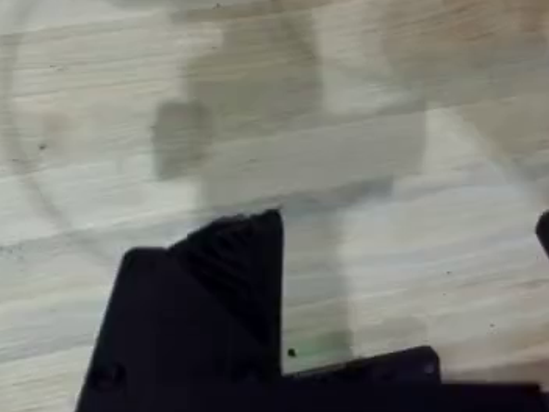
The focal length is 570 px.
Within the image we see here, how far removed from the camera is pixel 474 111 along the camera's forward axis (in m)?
0.42

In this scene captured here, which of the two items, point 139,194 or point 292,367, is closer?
point 139,194

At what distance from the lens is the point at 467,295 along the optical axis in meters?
0.47

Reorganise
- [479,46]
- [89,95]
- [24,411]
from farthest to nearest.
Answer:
1. [24,411]
2. [479,46]
3. [89,95]

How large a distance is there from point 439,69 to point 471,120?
0.158 feet

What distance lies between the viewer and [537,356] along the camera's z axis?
49.4 centimetres

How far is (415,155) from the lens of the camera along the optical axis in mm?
426

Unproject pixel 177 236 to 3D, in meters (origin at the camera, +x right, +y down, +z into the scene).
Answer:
(-0.072, 0.022, 0.422)

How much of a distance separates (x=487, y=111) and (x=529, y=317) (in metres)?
0.18

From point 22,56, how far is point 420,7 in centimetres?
27.2

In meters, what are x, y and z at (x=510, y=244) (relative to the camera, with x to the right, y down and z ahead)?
(0.192, 0.031, 0.459)

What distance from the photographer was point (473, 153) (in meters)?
0.43

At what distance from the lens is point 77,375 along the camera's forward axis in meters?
0.44

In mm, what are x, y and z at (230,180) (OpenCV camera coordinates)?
(-32, -19, 413)

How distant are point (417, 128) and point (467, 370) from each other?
21.7 cm

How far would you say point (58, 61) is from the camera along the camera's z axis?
37.4 cm

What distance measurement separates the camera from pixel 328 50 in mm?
395

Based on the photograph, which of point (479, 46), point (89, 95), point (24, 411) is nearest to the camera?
point (89, 95)

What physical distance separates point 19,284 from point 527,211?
39.2 cm

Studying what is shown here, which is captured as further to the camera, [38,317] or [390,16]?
[38,317]

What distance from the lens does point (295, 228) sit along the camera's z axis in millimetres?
430

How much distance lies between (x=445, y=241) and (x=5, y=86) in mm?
339

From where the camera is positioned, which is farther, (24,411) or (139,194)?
(24,411)
